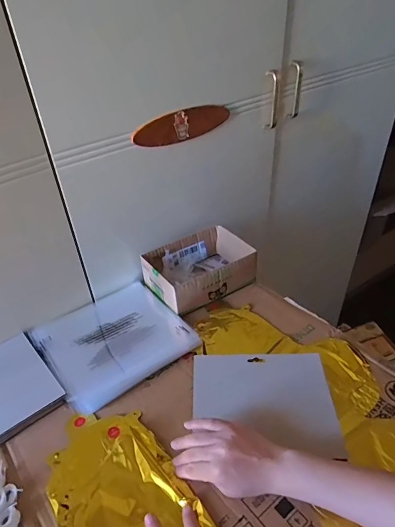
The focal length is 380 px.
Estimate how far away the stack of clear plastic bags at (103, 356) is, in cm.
64.0
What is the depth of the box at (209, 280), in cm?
71.2
